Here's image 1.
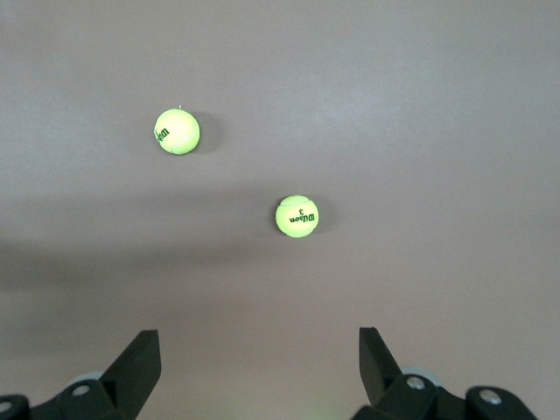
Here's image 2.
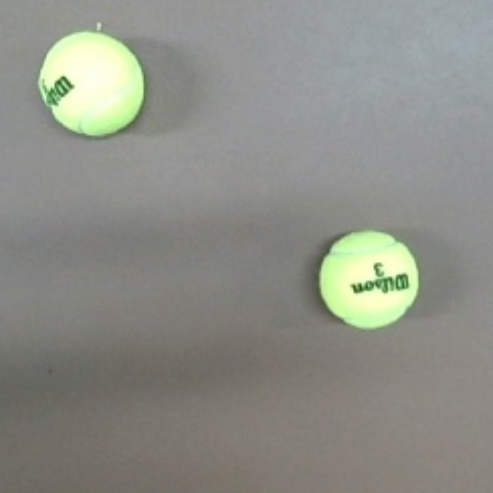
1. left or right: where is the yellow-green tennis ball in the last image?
left
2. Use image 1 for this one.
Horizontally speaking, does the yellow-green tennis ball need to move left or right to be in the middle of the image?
right
